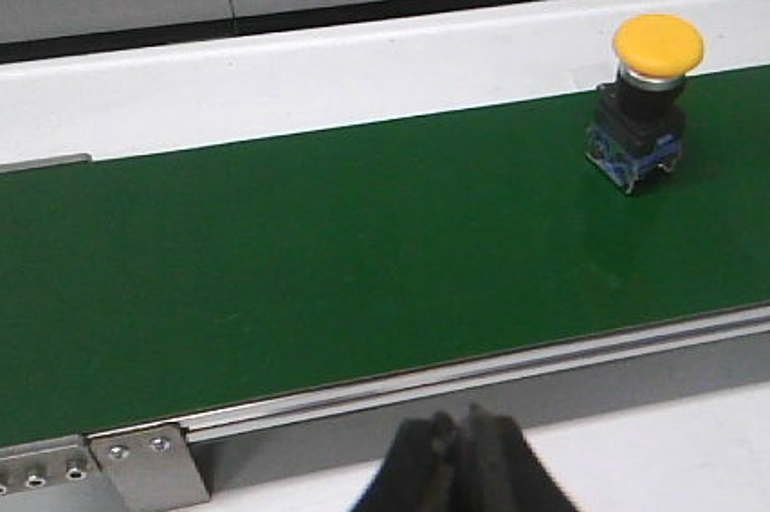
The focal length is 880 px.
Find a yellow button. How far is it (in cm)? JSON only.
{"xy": [657, 44], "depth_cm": 36.4}
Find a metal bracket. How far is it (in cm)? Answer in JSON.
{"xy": [148, 462], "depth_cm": 35.3}
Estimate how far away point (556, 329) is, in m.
0.368
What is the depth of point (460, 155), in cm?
43.2
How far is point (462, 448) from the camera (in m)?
0.113
